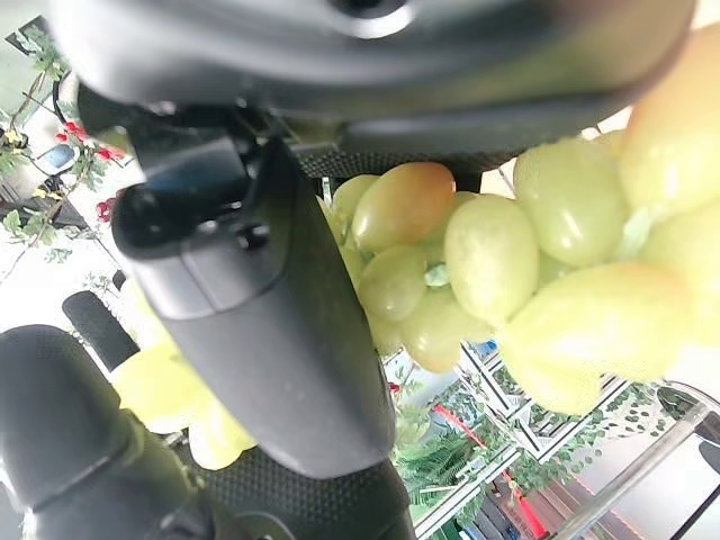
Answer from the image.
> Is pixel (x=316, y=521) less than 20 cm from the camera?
Yes
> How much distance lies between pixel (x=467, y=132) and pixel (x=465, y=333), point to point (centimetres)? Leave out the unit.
5.5
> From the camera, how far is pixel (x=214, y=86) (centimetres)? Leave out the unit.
5.1
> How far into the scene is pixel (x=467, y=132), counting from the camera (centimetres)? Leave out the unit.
5.5
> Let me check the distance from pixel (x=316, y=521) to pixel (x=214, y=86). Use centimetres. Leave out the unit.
11.5
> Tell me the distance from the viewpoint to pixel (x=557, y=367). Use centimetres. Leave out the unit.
8.4
